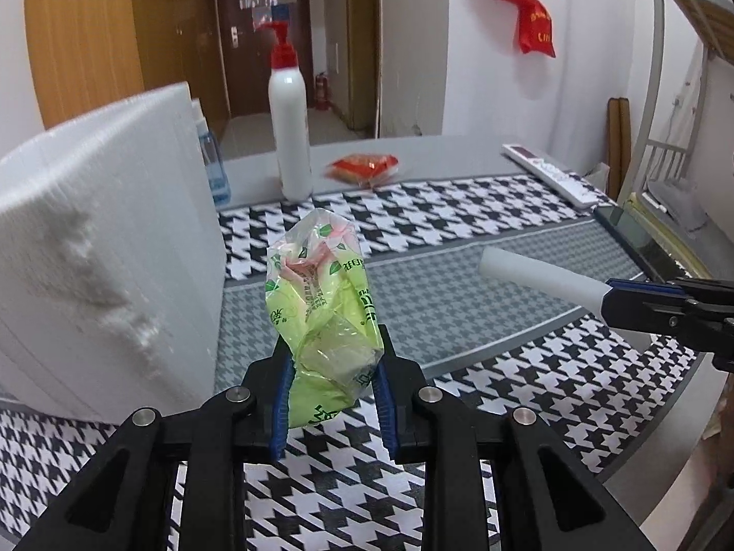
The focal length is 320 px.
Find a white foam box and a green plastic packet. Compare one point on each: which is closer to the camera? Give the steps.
White foam box: pixel (74, 269), depth ≈ 7.6 cm
Green plastic packet: pixel (317, 292), depth ≈ 11.4 cm
Depths: 7.6 < 11.4
Closer to the camera: white foam box
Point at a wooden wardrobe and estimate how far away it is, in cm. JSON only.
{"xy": [140, 25], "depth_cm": 88.6}
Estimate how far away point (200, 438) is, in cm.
6.2
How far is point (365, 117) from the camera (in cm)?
267.1
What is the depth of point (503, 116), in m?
1.287
